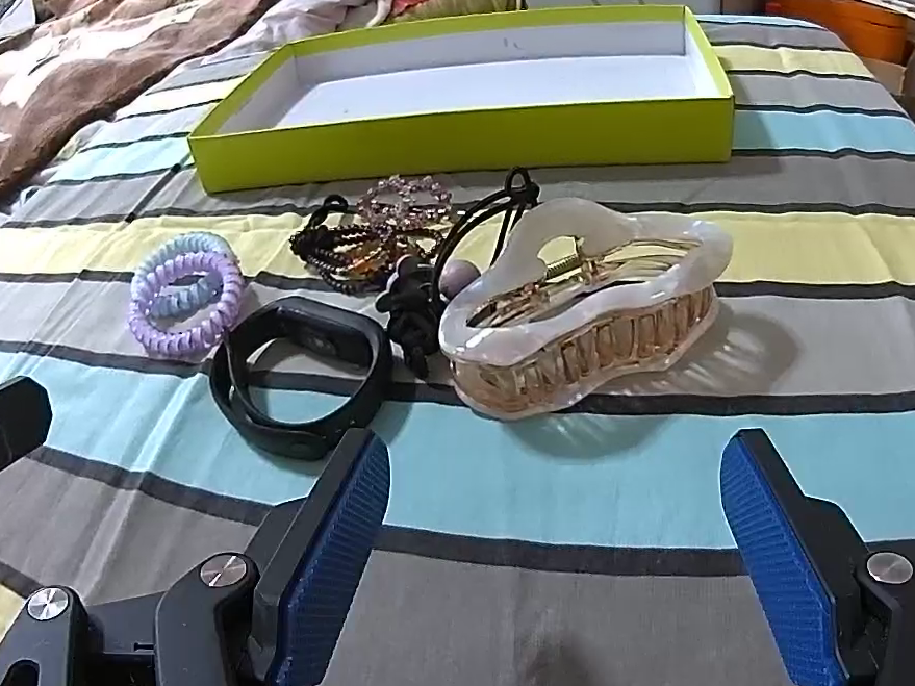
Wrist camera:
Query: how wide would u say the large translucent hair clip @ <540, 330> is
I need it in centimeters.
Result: 5.6
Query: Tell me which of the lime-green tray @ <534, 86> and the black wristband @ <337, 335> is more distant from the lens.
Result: lime-green tray
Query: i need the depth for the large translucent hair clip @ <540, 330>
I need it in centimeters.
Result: 17.0
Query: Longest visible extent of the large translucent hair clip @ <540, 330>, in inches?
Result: 3.5
